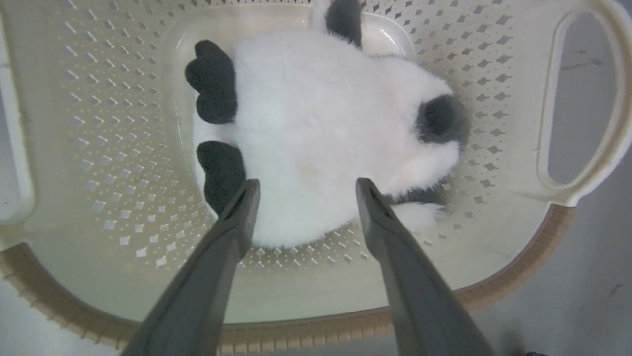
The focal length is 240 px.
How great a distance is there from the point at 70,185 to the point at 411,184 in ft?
0.687

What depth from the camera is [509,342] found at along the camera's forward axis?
13.57 inches

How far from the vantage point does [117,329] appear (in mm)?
99

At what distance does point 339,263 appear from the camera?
6.34 inches

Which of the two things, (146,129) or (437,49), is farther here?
(437,49)

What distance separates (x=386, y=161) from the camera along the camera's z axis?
0.524ft

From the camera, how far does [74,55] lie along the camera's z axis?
117 mm

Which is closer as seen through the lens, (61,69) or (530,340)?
(61,69)

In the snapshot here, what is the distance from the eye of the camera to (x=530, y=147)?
0.511ft

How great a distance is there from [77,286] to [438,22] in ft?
0.998

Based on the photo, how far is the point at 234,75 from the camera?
5.05 inches

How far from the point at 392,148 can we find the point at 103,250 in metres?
0.175

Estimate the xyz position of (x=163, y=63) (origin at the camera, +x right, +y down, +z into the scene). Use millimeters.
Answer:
(-117, -86, 188)

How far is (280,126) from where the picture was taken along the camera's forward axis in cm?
13.3

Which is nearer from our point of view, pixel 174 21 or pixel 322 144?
pixel 322 144

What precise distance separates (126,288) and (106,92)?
11.1 centimetres

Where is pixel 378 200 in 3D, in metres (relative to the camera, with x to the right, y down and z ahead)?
(0.025, 0.011, 0.090)

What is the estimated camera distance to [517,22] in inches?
6.14

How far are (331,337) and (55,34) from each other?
0.197 m

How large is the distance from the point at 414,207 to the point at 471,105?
0.100 m

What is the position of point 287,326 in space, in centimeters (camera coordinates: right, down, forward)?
(-1.2, 7.6, 11.8)

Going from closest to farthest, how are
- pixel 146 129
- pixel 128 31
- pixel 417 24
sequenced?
pixel 128 31, pixel 146 129, pixel 417 24

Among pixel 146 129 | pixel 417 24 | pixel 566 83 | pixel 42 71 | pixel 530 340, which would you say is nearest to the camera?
pixel 42 71
